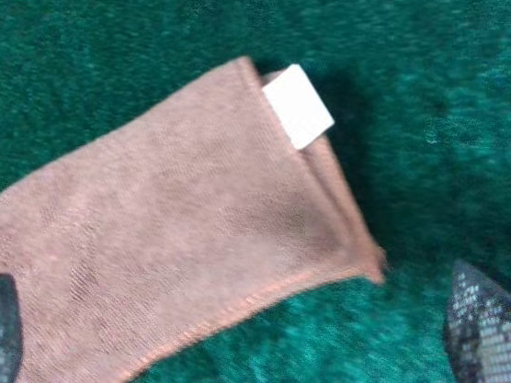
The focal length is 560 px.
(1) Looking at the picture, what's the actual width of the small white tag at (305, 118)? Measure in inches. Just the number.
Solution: 0.6
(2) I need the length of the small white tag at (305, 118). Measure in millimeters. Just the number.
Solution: 27
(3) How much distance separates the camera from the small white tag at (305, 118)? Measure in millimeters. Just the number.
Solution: 202
